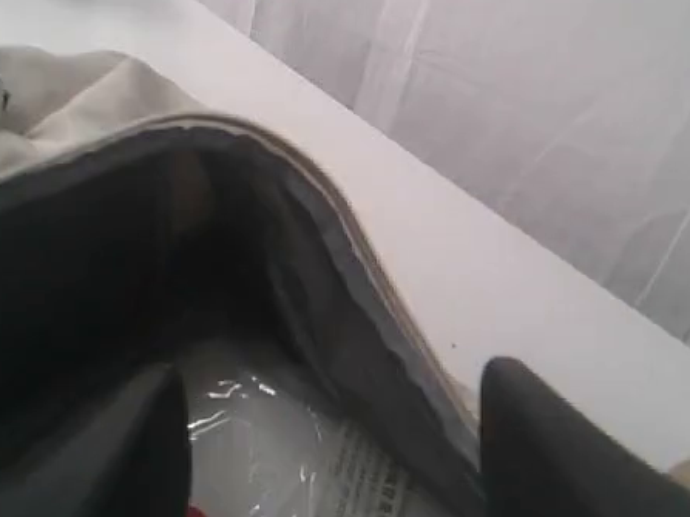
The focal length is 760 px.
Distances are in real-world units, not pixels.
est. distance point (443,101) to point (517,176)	113 mm
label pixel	(363,488)
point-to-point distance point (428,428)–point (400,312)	43 mm
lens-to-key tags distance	not visible
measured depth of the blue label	blue label not visible
